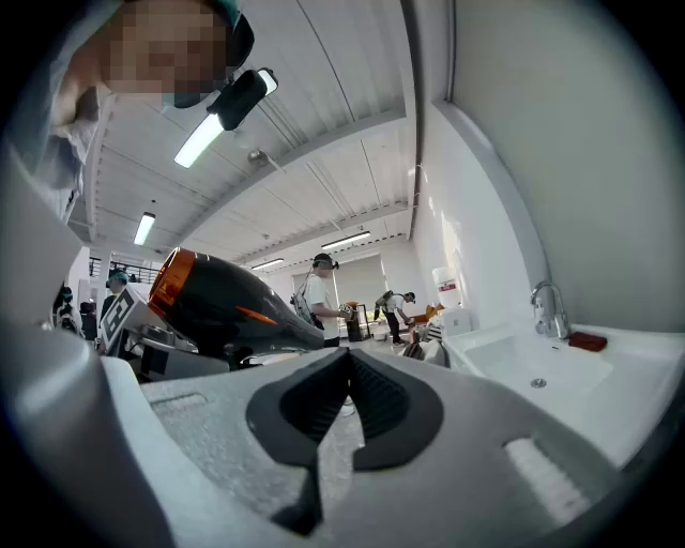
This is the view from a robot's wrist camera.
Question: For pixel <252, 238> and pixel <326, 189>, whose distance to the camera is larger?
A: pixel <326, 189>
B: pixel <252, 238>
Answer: B

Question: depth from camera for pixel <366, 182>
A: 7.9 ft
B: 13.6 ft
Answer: A

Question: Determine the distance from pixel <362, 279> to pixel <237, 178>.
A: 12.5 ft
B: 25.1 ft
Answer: A

